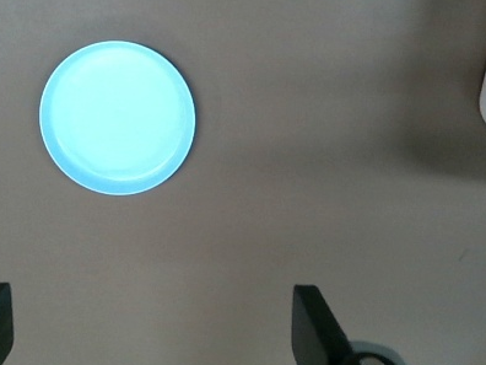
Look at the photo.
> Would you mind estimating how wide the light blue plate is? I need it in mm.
185 mm
